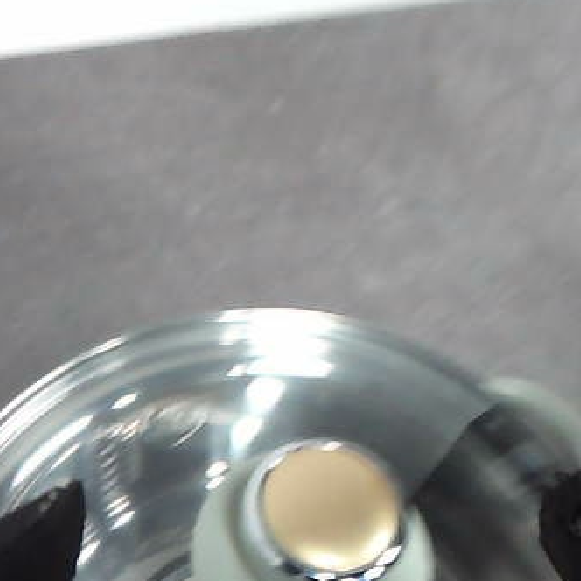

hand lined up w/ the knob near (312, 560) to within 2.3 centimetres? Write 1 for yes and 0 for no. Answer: 0
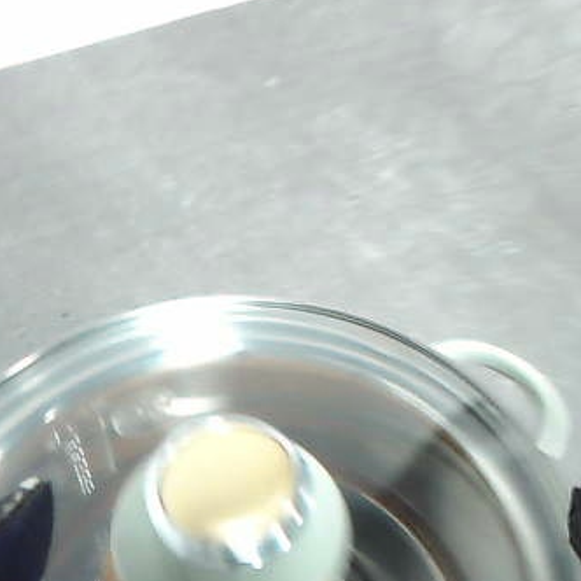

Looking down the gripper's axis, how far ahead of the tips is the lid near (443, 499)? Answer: 17.2 centimetres
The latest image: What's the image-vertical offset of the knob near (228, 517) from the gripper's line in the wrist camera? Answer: down 4.7 centimetres
